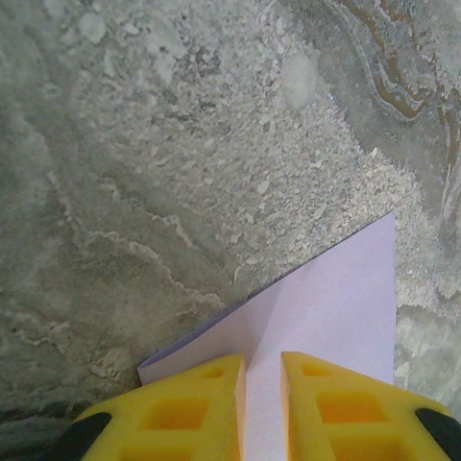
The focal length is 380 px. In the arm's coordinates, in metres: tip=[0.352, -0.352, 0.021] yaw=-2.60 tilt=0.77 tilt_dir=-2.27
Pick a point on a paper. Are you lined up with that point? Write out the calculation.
Paper: at (329, 311)
Where the gripper would land if it went straight down: (248, 365)
Error right in the picture ≈ 0.033 m
Error up in the picture ≈ 0.005 m
Picture right, in the arm's axes = (cos(yaw), sin(yaw)) = (cos(-2.60), sin(-2.60)) = (-0.857, -0.516)
Picture up, in the arm's axes = (-sin(yaw), cos(yaw)) = (0.516, -0.857)
Move = error right × picture right + error up × picture up = 0.033 × (-0.857, -0.516) + 0.005 × (0.516, -0.857) = (-0.026, -0.021) m
Goal = tip + move = (0.352, -0.352) + (-0.026, -0.021) = (0.326, -0.373) m
Distance to move = √((-0.026)² + (-0.021)²) = 0.033 m
Lined up (within 0.02 m)? 0.033 ≥ 0.02, so no
